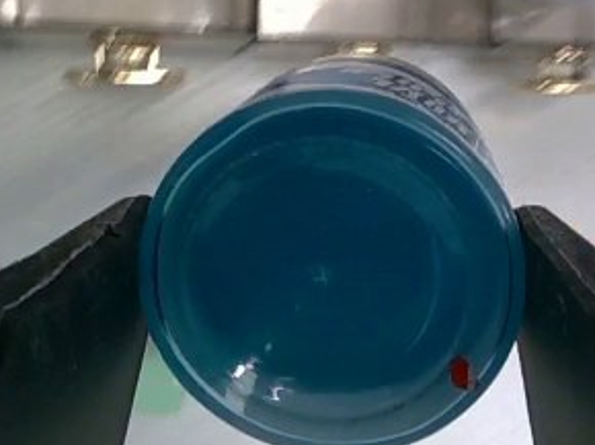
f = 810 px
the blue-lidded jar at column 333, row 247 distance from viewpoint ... 12.9 cm
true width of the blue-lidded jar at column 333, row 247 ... 6.1 cm
